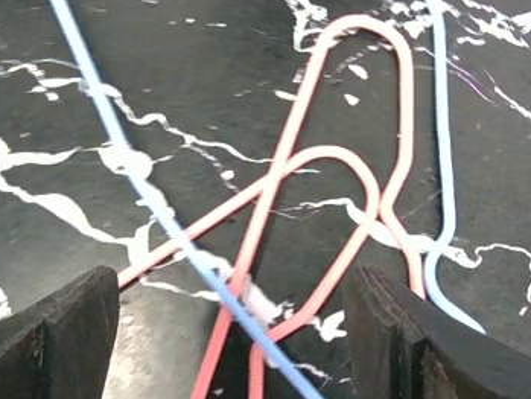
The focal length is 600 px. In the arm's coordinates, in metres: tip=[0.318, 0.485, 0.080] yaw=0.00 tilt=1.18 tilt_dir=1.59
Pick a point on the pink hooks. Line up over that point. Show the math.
Pink hooks: at (362, 165)
Spot straight below the gripper: (245, 308)
Offset right in the image ≈ 0.042 m
Offset up in the image ≈ 0.050 m
Image right, in the arm's axes = (cos(yaw), sin(yaw)) = (cos(0.00), sin(0.00)) = (1.000, 0.000)
Image up, in the arm's axes = (-sin(yaw), cos(yaw)) = (0.000, 1.000)
Move = offset right × image right + offset up × image up = 0.042 × (1.000, 0.000) + 0.050 × (0.000, 1.000) = (0.042, 0.050) m
Target = tip + move = (0.318, 0.485) + (0.042, 0.050) = (0.360, 0.535) m
Distance to move = √(0.042² + 0.050²) = 0.065 m
Already lined up (within 0.02 m)? 0.065 ≥ 0.02, so no
